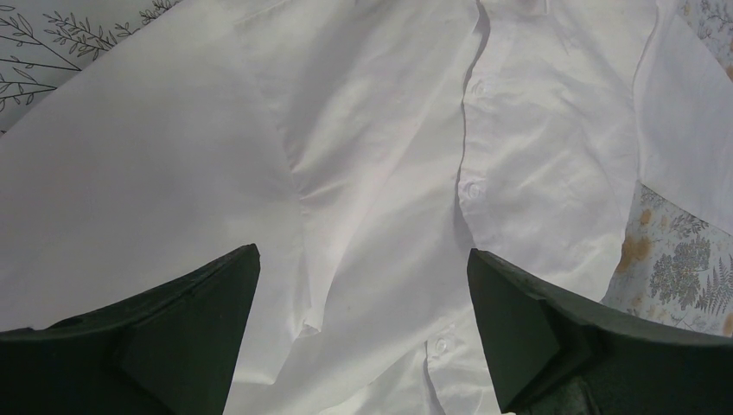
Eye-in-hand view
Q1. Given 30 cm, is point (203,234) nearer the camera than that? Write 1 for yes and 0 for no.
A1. 1

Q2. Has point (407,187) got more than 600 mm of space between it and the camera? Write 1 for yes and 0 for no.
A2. 0

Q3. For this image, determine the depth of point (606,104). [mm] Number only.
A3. 353

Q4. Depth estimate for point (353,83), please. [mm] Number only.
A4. 223

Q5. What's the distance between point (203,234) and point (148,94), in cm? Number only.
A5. 7.8

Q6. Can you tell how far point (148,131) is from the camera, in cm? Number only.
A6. 18.2

